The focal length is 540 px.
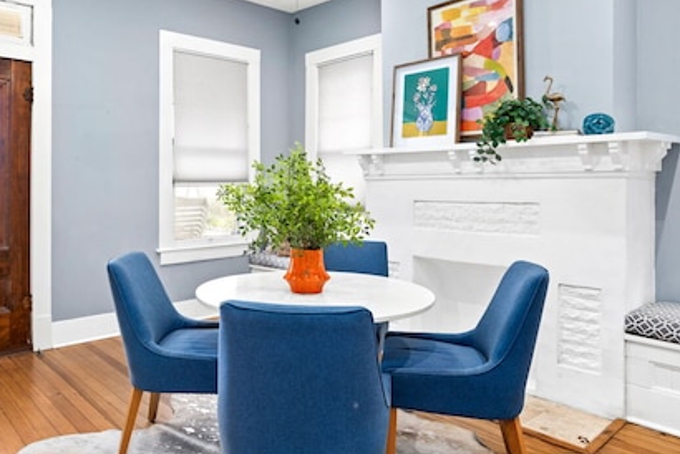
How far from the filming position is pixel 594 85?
3.22 m

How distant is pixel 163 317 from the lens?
2.59m

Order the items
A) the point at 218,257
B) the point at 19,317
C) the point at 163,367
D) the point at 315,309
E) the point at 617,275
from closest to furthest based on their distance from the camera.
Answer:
the point at 315,309 < the point at 163,367 < the point at 617,275 < the point at 19,317 < the point at 218,257

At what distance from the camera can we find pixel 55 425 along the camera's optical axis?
2.67 m

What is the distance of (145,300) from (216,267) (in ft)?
8.45

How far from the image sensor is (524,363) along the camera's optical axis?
2.13 meters

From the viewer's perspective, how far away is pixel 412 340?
2.57 meters

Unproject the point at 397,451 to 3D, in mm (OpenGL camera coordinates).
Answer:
(243, -1013, -2607)

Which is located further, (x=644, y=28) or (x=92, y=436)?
(x=644, y=28)

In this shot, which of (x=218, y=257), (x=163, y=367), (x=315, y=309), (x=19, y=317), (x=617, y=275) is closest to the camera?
(x=315, y=309)

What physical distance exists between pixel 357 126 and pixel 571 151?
2251 mm

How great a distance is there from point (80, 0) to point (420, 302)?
3.48m

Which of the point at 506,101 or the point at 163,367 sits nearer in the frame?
the point at 163,367

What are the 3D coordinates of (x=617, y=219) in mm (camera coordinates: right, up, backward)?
(1404, 48, -3034)

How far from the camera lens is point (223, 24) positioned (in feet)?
16.0

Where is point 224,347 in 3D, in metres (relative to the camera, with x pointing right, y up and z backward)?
(-0.34, -0.35, -1.58)

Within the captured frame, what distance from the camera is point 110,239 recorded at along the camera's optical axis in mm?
4162

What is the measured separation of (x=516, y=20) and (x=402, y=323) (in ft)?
7.28

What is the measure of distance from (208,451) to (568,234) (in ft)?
7.19

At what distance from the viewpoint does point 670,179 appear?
3.32m

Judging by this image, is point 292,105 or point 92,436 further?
point 292,105

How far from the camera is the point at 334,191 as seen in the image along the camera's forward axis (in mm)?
2285

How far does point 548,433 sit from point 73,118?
3646 millimetres
